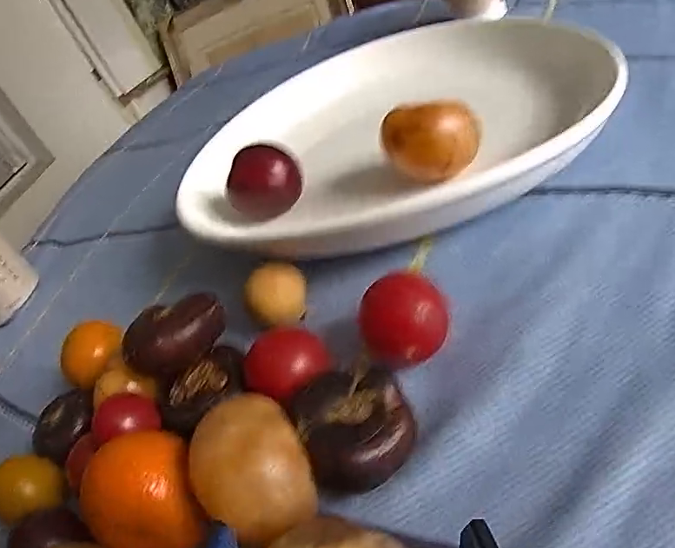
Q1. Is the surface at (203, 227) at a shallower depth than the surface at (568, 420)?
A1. No.

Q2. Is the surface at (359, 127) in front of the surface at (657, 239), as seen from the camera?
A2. No.

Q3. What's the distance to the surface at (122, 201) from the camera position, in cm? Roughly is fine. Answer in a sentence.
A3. From the lens, the surface at (122, 201) is about 48cm away.

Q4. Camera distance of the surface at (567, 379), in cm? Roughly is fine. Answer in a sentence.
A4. The surface at (567, 379) lies at roughly 15cm from the camera.

